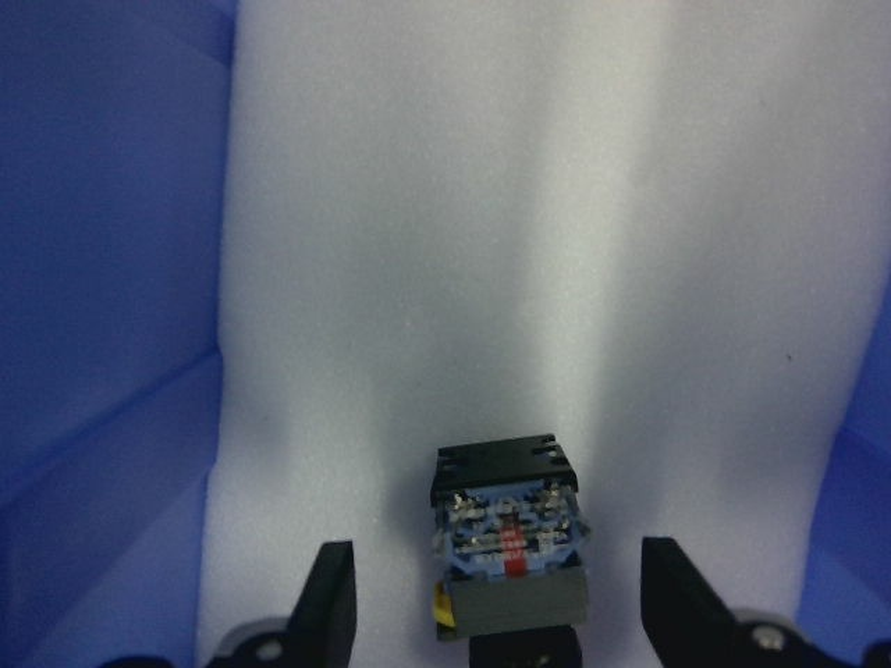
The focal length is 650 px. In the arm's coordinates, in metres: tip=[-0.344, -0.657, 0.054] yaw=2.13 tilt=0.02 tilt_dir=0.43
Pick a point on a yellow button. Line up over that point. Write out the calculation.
Yellow button: at (443, 607)
Where the gripper would land: (496, 567)
Error right in the picture ≈ -0.014 m
Error up in the picture ≈ -0.011 m
Picture right, in the arm's axes = (cos(yaw), sin(yaw)) = (cos(2.13), sin(2.13)) = (-0.531, 0.848)
Picture up, in the arm's axes = (-sin(yaw), cos(yaw)) = (-0.848, -0.531)
Move = error right * picture right + error up * picture up = -0.014 * (-0.531, 0.848) + (-0.011) * (-0.848, -0.531) = (0.017, -0.006) m
New position = tip + move = (-0.344, -0.657) + (0.017, -0.006) = (-0.327, -0.663) m
Distance to move = sqrt(0.017^2 + (-0.006)^2) = 0.018 m
Lined up before moving (within 0.02 m)? 0.018 < 0.02, so yes
